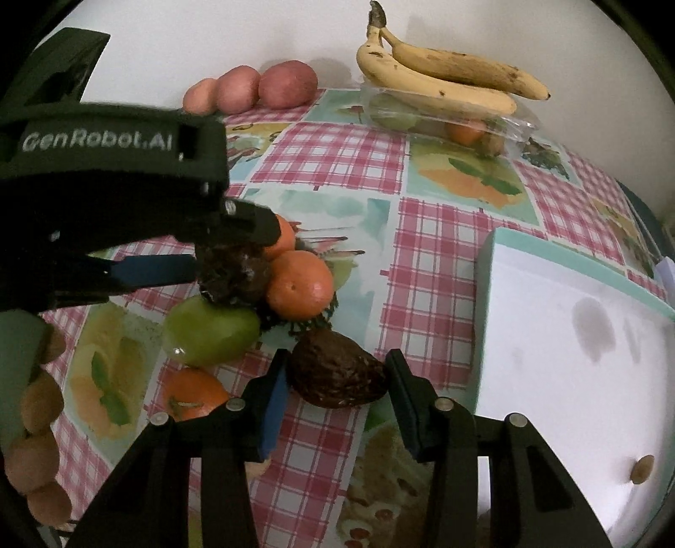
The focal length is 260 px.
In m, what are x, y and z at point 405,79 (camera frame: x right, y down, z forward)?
(0.059, -0.181, 0.161)

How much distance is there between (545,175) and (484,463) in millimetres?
282

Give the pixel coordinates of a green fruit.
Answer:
(211, 329)

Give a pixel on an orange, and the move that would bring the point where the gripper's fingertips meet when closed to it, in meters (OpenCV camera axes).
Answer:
(300,287), offset (-0.018, -0.038, -0.011)

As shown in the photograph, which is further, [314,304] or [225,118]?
[225,118]

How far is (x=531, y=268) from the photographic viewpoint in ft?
0.433

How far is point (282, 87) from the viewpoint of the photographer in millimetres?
239

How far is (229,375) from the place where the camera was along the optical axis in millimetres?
127

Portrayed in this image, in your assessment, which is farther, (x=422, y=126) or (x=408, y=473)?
(x=422, y=126)

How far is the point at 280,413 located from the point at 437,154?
0.762ft

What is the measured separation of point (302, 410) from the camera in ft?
0.385

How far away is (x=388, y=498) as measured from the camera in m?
0.093

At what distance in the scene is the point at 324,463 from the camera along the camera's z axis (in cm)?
10.4

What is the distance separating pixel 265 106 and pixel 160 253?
0.239m

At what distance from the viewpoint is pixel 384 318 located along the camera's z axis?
0.137 metres

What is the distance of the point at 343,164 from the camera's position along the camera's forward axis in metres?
0.192

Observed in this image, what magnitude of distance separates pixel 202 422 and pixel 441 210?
0.179 meters

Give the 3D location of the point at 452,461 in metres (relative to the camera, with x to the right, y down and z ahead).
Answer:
(0.029, 0.043, 0.050)

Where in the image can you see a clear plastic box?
(519, 126)

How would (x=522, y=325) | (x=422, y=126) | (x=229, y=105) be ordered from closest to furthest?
(x=522, y=325), (x=422, y=126), (x=229, y=105)
